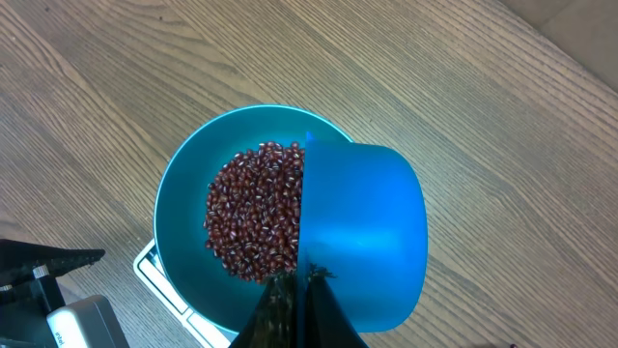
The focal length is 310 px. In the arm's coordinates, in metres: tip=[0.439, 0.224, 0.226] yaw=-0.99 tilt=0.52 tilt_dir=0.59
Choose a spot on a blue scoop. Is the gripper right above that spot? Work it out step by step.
Blue scoop: pixel (363, 217)
Where the gripper would land: (308, 227)
Gap right in the image: about 0.017 m
Gap up in the image: about 0.021 m
Image right, in the arm's axes = (cos(yaw), sin(yaw)) = (cos(-0.99), sin(-0.99)) = (0.549, -0.836)
Image up, in the arm's axes = (-sin(yaw), cos(yaw)) = (0.836, 0.549)
Move = gap right * image right + gap up * image up = 0.017 * (0.549, -0.836) + 0.021 * (0.836, 0.549) = (0.027, -0.003) m
Target = tip + move = (0.439, 0.224) + (0.027, -0.003) = (0.466, 0.221) m
Length of the move = sqrt(0.027^2 + (-0.003)^2) = 0.027 m
Lined up (within 0.02 m)? 0.027 >= 0.02, so no
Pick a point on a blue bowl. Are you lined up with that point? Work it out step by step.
Blue bowl: pixel (222, 296)
Where the gripper would land: (308, 227)
Gap right in the image: about -0.069 m
Gap up in the image: about -0.050 m
Image right, in the arm's axes = (cos(yaw), sin(yaw)) = (cos(-0.99), sin(-0.99)) = (0.549, -0.836)
Image up, in the arm's axes = (-sin(yaw), cos(yaw)) = (0.836, 0.549)
Move = gap right * image right + gap up * image up = -0.069 * (0.549, -0.836) + (-0.050) * (0.836, 0.549) = (-0.080, 0.030) m
Target = tip + move = (0.439, 0.224) + (-0.080, 0.030) = (0.359, 0.254) m
Length of the move = sqrt((-0.080)^2 + 0.030^2) = 0.085 m
Lined up (within 0.02 m)? 0.085 >= 0.02, so no
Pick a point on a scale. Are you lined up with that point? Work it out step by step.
Scale: pixel (151, 267)
Where the gripper would land: (308, 227)
Gap right in the image: about -0.156 m
Gap up in the image: about -0.040 m
Image right, in the arm's axes = (cos(yaw), sin(yaw)) = (cos(-0.99), sin(-0.99)) = (0.549, -0.836)
Image up, in the arm's axes = (-sin(yaw), cos(yaw)) = (0.836, 0.549)
Move = gap right * image right + gap up * image up = -0.156 * (0.549, -0.836) + (-0.040) * (0.836, 0.549) = (-0.119, 0.108) m
Target = tip + move = (0.439, 0.224) + (-0.119, 0.108) = (0.320, 0.332) m
Length of the move = sqrt((-0.119)^2 + 0.108^2) = 0.161 m
Lined up (within 0.02 m)? 0.161 >= 0.02, so no
